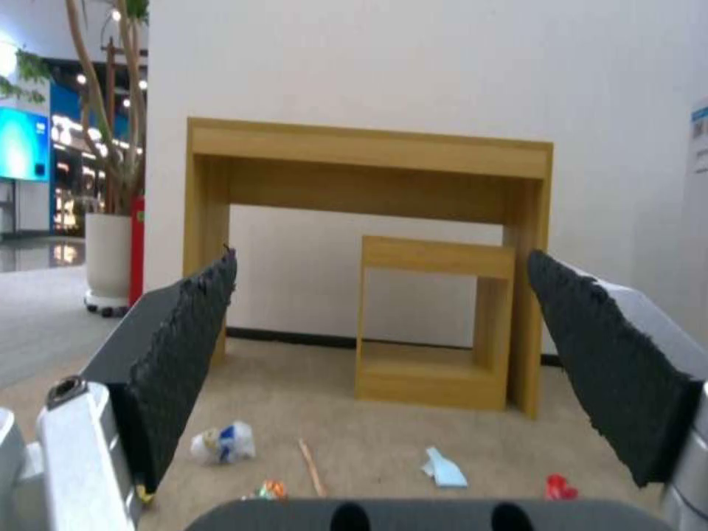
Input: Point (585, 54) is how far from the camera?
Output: 1.814 m
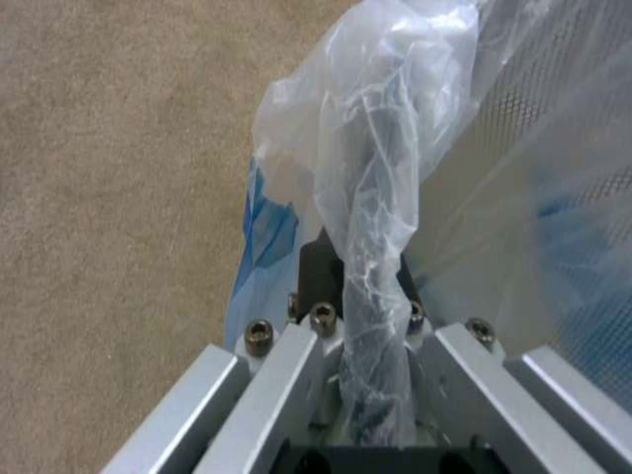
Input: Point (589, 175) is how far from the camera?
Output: 0.168 m
